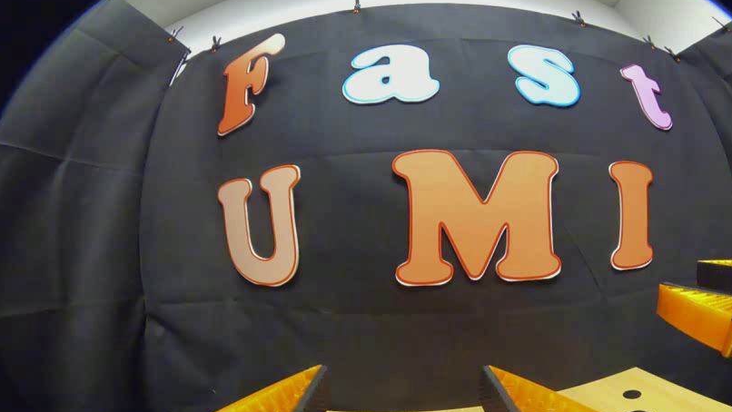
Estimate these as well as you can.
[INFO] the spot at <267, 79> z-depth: 73.1 centimetres
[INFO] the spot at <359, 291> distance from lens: 60.1 centimetres
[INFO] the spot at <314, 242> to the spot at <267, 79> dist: 54.5 centimetres
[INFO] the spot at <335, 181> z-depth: 65.1 centimetres
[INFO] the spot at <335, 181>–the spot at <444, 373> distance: 56.8 centimetres
